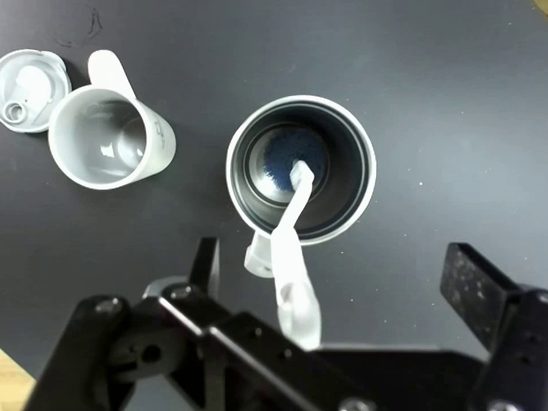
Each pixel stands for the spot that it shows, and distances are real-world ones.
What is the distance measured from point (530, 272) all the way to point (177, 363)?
482mm

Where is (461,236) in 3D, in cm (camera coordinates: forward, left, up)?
(47.6, -20.7, -3.4)

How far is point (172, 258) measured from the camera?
1.561ft

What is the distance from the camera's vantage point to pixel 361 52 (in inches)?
17.73

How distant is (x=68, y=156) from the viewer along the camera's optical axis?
350mm

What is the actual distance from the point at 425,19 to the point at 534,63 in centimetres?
12.3

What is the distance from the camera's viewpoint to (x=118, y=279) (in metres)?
0.479

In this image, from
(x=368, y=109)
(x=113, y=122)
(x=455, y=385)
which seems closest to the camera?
(x=455, y=385)

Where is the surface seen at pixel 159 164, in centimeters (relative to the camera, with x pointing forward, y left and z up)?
(40.8, 11.3, 4.1)

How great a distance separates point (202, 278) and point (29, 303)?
0.454 metres

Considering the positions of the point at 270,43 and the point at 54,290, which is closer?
the point at 270,43

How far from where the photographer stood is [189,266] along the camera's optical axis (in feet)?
1.566

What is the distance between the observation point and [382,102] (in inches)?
17.98

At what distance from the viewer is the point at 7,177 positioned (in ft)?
1.521

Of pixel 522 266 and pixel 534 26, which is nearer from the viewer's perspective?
pixel 534 26

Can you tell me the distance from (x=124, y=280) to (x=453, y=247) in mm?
406

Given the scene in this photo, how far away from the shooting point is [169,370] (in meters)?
0.115

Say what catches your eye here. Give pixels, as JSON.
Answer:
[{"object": "bottle brush", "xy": [288, 257]}]
